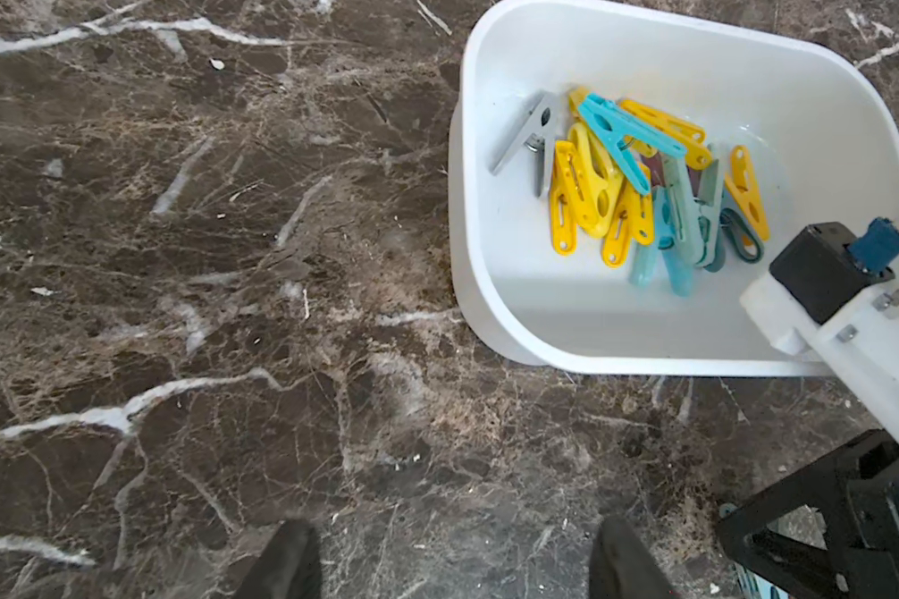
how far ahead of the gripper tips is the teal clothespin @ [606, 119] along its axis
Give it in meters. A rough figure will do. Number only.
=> 0.23
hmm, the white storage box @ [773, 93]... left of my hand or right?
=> right
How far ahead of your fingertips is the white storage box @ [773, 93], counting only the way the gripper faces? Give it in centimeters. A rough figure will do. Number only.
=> 27
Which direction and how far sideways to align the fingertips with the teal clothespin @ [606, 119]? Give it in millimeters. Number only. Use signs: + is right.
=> +80
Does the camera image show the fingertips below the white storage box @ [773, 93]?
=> yes
